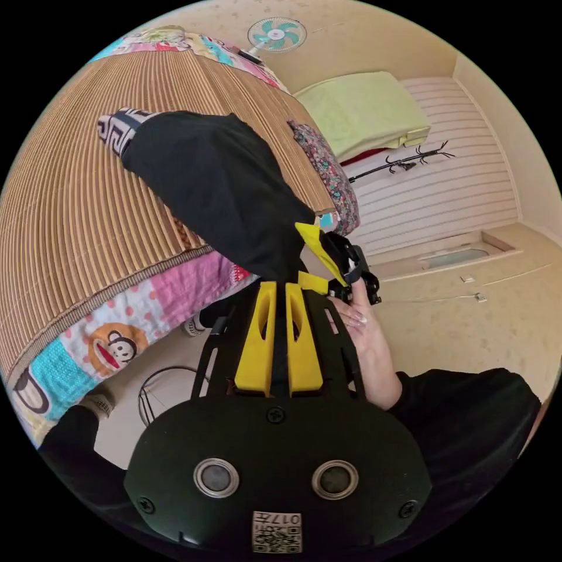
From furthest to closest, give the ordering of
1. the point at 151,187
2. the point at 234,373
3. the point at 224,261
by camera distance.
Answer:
the point at 224,261
the point at 151,187
the point at 234,373

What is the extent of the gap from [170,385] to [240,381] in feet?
2.857

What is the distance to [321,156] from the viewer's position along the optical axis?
0.493 meters

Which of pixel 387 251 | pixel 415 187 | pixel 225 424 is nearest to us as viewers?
pixel 225 424

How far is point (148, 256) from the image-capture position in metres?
0.124

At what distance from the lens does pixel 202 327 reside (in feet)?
2.050

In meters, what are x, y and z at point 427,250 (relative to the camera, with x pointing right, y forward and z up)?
(1.828, 1.574, 0.439)

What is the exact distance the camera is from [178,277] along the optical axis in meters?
0.153

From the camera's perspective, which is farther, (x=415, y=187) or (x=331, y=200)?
(x=415, y=187)

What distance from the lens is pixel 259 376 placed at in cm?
6.4

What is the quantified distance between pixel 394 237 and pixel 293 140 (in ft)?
6.439

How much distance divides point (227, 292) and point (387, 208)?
7.206 feet

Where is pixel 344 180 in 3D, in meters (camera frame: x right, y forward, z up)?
(0.281, 0.623, 0.471)

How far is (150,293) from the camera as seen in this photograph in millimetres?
129

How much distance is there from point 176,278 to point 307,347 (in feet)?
0.487

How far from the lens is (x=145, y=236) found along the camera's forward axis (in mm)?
121

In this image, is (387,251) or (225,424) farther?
(387,251)

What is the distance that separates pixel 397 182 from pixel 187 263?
2.246 metres

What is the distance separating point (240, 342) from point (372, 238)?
2.350 meters

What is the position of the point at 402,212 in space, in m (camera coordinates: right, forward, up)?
(1.459, 1.567, 0.888)

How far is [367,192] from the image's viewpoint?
168.9 cm

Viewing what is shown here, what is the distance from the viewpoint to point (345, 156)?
1.350m

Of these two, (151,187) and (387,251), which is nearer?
(151,187)
